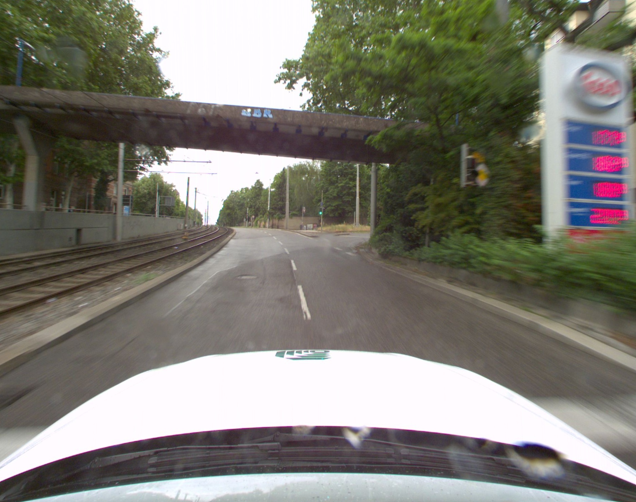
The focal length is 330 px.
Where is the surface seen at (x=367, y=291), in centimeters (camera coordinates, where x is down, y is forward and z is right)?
(89, 771, 109)

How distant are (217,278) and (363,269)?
4.88 meters

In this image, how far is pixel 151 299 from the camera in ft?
23.2

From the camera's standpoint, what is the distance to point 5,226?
42.9 ft

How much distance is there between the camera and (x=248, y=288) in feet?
27.0

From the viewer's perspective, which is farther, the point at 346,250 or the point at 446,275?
the point at 346,250

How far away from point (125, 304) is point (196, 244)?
697 inches

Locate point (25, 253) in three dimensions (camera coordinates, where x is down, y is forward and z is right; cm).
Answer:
(10, 1430, -1324)

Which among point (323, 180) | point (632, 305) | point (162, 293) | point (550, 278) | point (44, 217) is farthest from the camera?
point (323, 180)

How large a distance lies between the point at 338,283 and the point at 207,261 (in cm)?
664

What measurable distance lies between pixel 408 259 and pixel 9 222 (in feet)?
53.4

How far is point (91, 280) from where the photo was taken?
993 cm

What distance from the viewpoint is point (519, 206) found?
7665mm

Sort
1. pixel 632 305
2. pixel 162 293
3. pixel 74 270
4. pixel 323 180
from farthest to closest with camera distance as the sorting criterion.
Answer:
pixel 323 180 > pixel 74 270 > pixel 162 293 > pixel 632 305

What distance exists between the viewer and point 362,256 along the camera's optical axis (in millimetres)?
15849

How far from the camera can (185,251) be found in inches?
688

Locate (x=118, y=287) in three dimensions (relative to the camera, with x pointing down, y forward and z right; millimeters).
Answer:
(865, 7765, -4785)

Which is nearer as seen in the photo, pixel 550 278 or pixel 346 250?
pixel 550 278

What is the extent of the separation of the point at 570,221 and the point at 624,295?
2276 millimetres

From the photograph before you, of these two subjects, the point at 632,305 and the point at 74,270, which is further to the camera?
the point at 74,270

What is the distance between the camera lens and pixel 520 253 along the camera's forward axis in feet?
19.3

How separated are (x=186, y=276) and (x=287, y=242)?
14203 mm

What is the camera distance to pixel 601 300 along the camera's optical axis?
15.6 feet
